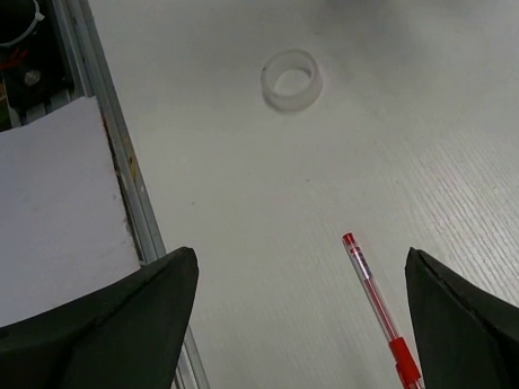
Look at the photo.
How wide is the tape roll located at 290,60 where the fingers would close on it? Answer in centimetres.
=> 5.7
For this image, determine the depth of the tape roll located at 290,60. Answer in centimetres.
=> 40.1
